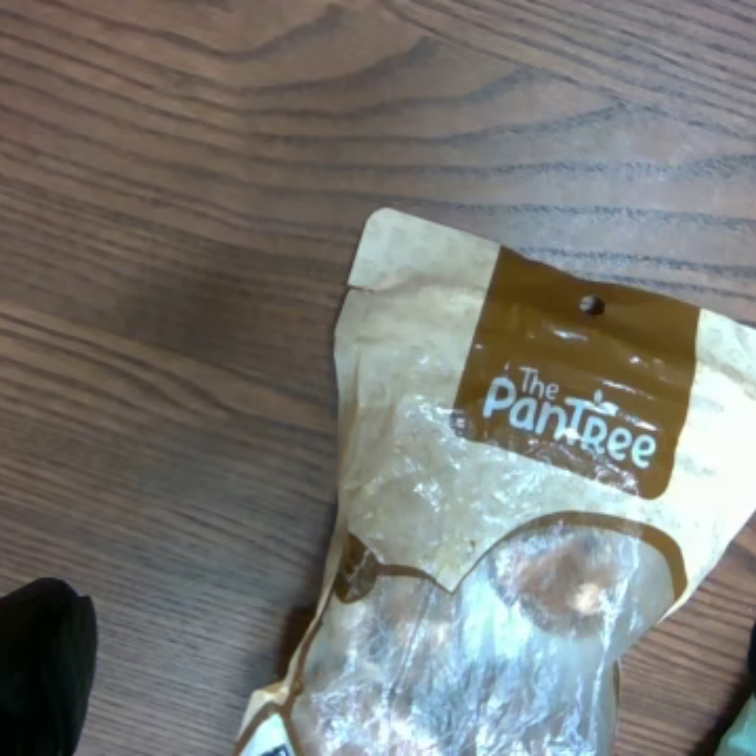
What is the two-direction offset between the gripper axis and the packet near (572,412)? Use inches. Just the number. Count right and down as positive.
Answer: [1.9, 1.1]
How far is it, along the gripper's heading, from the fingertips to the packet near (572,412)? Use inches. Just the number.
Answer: 4.3
